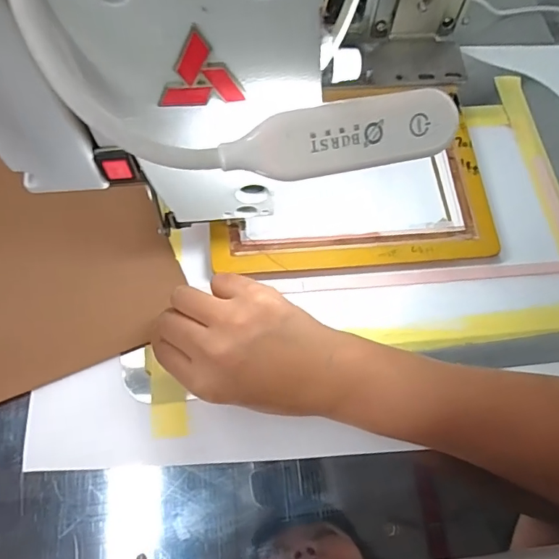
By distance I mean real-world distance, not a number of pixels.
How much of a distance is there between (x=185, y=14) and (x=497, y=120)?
379 mm

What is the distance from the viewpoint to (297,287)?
0.372m

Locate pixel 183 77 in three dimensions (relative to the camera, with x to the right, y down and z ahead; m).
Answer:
(-0.038, -0.080, 0.187)

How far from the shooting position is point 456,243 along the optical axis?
1.211ft

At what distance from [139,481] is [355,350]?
0.551 feet

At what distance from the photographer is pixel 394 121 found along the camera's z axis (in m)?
0.202

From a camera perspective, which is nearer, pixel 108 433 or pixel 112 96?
pixel 112 96

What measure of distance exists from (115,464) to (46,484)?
4.6cm

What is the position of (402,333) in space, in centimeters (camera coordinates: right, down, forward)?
(9.5, 4.1, 35.5)

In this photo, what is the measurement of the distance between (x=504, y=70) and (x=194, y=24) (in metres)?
0.418

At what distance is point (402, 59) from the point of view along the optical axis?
1.412 ft

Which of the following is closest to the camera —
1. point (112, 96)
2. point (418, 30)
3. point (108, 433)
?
point (112, 96)

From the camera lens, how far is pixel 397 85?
16.39 inches

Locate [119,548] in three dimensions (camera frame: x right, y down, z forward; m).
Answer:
(-0.102, 0.172, 0.299)

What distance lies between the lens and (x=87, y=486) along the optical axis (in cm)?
31.0

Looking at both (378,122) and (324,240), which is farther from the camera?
(324,240)

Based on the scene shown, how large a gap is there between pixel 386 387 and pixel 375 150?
148 mm

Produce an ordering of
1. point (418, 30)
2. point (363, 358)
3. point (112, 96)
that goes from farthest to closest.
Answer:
point (418, 30)
point (363, 358)
point (112, 96)

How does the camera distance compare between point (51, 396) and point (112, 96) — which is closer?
point (112, 96)

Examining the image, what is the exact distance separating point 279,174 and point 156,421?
0.212 m

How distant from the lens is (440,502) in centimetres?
58.7

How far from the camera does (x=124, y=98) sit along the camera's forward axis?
0.196m

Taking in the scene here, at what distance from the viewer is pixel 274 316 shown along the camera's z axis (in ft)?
0.917
